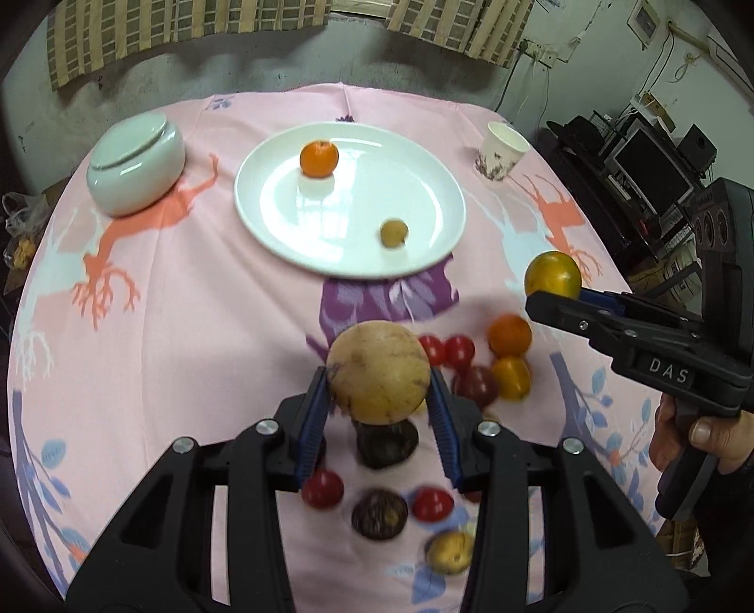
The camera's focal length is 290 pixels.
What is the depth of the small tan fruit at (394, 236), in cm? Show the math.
Physical span ~ 2.9 cm
Endpoints: (394, 219), (394, 248)
Span in pixels = 248 - 219 = 29 px
Distance = focal length * physical span / span in pixels = 290 * 2.9 / 29 = 29.0 cm
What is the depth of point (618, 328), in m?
0.10
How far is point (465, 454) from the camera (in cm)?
6.7
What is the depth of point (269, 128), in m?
0.34
